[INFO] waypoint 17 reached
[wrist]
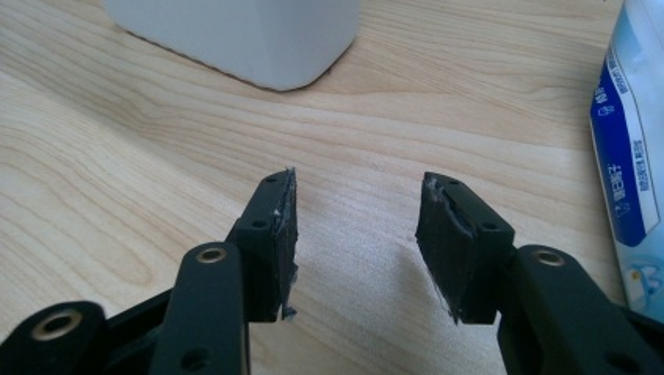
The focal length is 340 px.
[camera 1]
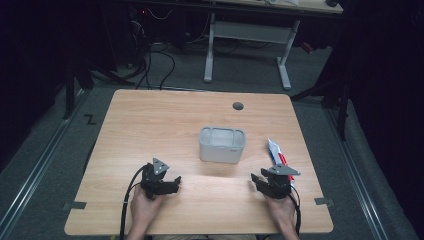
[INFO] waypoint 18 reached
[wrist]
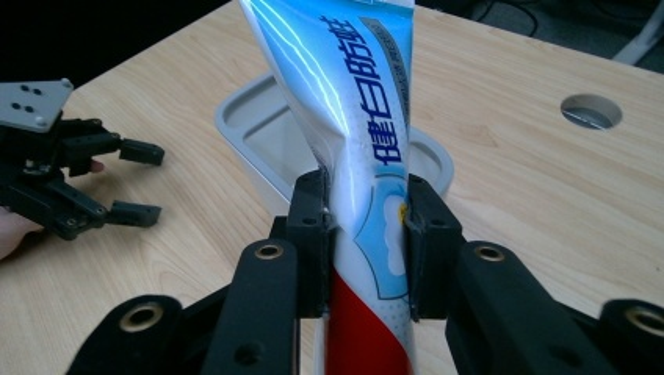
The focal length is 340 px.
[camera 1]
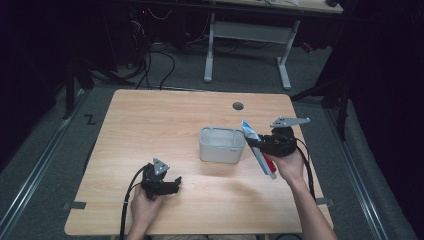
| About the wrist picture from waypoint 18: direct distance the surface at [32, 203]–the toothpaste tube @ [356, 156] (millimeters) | 283 |
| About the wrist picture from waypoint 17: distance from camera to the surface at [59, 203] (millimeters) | 134 |
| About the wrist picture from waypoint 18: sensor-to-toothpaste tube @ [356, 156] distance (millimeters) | 84 |
